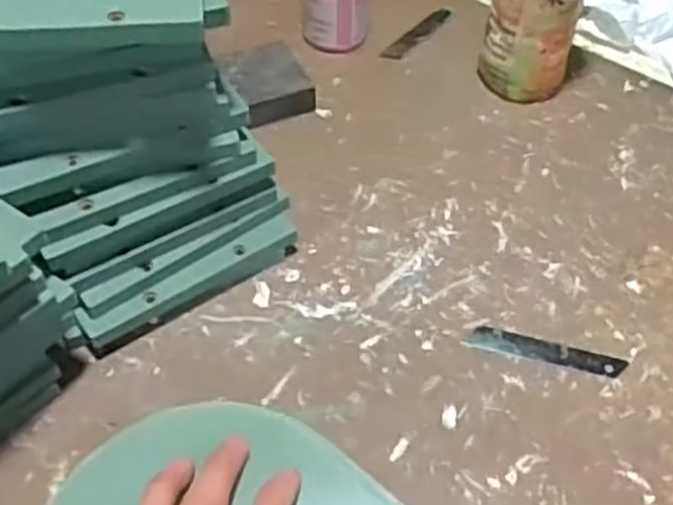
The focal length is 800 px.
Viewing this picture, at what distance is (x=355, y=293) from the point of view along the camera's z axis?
541mm

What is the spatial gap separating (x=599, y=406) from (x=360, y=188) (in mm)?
237

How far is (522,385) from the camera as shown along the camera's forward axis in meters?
0.493

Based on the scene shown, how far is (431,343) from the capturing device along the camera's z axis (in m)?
0.514

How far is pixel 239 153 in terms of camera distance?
1.638 ft

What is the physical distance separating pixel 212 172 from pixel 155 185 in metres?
0.035

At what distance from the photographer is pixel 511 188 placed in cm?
60.9

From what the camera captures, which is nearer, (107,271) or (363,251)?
(107,271)

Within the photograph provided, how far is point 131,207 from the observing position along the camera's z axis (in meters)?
0.482

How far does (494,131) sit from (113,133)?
0.321 meters

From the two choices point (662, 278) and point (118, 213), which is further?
point (662, 278)

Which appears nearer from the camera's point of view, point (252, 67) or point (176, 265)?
point (176, 265)

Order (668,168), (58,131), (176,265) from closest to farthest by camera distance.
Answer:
(58,131) < (176,265) < (668,168)

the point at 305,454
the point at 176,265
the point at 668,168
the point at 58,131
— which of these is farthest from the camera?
the point at 668,168

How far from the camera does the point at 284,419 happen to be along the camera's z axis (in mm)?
411

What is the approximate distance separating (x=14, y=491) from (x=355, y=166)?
1.063 ft

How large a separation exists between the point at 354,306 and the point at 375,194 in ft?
0.350

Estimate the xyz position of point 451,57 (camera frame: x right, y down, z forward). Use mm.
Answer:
(105, -177, 719)

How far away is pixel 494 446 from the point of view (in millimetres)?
466

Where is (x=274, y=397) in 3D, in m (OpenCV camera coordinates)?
(-0.037, 0.087, 0.487)

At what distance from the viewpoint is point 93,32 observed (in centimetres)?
39.3

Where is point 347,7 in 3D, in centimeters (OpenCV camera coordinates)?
(1.0, -21.1, 68.8)

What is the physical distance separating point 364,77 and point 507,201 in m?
0.182
